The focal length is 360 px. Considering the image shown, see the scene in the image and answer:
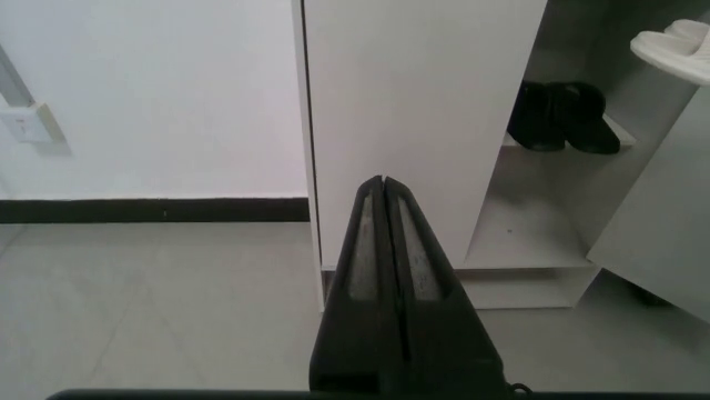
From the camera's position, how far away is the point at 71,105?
697 millimetres

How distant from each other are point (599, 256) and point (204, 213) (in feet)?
2.635

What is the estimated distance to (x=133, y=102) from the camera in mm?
696

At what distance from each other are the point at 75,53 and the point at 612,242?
96.3 centimetres

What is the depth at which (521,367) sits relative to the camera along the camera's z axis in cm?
63.9

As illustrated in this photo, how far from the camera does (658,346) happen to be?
67.4 centimetres

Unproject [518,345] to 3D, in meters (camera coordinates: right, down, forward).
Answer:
(0.308, 0.258, 0.669)

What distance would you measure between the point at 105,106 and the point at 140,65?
0.397 ft

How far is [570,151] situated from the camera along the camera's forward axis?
0.688 metres

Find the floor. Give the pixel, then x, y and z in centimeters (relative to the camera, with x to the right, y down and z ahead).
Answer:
[155,300], at (-39.2, 19.0, 72.7)

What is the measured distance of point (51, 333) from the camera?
0.682 metres

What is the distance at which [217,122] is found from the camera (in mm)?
722

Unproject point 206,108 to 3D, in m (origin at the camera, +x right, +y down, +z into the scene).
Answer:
(-0.281, -0.187, 0.704)

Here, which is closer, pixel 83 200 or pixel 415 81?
pixel 415 81

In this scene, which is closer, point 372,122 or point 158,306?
point 372,122

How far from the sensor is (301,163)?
786 mm

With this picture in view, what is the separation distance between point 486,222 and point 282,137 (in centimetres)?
43.8

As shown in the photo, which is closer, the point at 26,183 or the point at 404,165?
the point at 404,165
